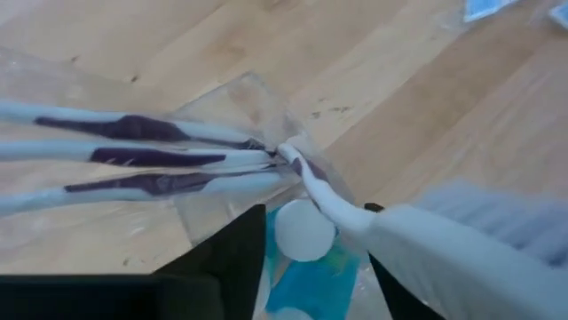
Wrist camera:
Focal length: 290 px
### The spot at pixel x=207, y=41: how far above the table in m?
Roughly 0.000 metres

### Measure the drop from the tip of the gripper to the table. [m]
Roughly 0.091 metres

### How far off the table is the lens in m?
Roughly 0.202 metres

